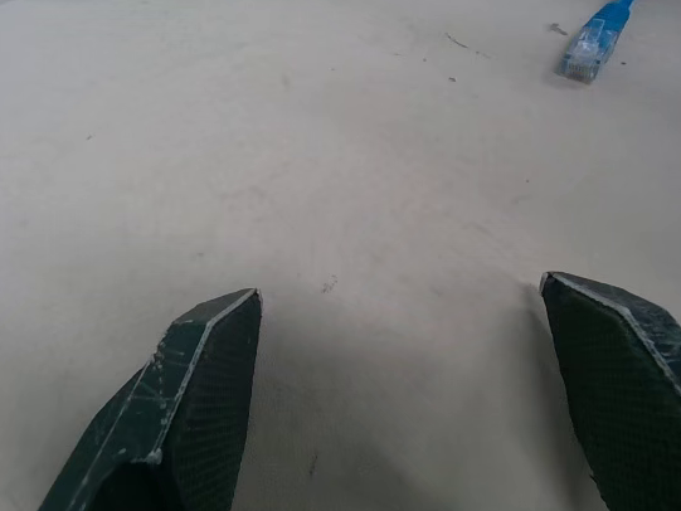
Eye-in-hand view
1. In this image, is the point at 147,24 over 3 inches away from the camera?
yes
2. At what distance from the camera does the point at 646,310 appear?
approximately 7.5 centimetres
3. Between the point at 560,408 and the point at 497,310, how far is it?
approximately 2.4 centimetres
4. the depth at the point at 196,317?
approximately 8.1 centimetres
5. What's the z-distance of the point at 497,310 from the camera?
approximately 10.7 centimetres
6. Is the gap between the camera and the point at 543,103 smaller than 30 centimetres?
yes
